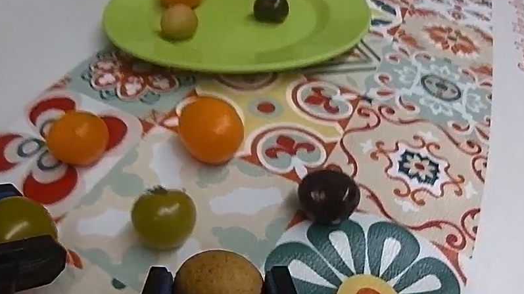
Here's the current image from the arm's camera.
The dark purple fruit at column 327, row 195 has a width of 2.7 cm.
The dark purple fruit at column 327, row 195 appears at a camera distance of 17.6 cm.
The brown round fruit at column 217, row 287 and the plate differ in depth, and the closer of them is the brown round fruit.
